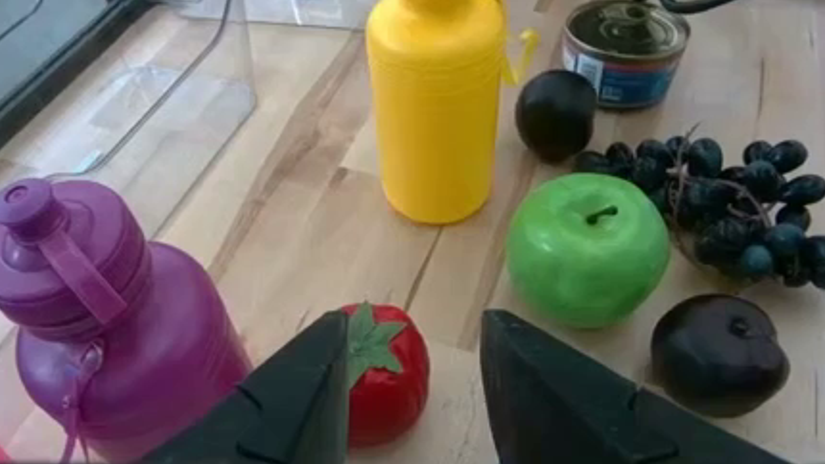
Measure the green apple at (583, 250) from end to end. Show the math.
Real size ~ 7.9 cm
Edges: (529, 304), (642, 192)
Size in pixels = sqrt((642 - 529)**2 + (304 - 192)**2) = 159 px
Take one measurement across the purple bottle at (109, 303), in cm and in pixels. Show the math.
Real size ~ 6.5 cm
Edges: (18, 351), (193, 259)
Size in pixels = sqrt((193 - 18)**2 + (351 - 259)**2) = 198 px
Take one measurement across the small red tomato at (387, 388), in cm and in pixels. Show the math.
Real size ~ 6.1 cm
Edges: (384, 306), (390, 440)
Size in pixels = sqrt((390 - 384)**2 + (440 - 306)**2) = 134 px
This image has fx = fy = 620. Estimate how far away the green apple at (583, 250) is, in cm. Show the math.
Distance from the camera = focal length * real size / size in pixels = 620 * 7.9 / 159 = 30.8 cm
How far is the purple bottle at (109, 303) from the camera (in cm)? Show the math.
Distance from the camera = focal length * real size / size in pixels = 620 * 6.5 / 198 = 20.4 cm
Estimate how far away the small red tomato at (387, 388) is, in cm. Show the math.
Distance from the camera = focal length * real size / size in pixels = 620 * 6.1 / 134 = 28.2 cm
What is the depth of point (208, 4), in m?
0.60
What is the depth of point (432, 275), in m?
0.38
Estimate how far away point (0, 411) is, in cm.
34.9
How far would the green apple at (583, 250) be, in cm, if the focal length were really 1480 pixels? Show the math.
Distance from the camera = focal length * real size / size in pixels = 1480 * 7.9 / 159 = 73.5 cm
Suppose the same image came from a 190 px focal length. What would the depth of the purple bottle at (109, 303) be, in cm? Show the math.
Distance from the camera = focal length * real size / size in pixels = 190 * 6.5 / 198 = 6.2 cm
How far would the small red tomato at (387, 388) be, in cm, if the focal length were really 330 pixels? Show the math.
Distance from the camera = focal length * real size / size in pixels = 330 * 6.1 / 134 = 15.0 cm
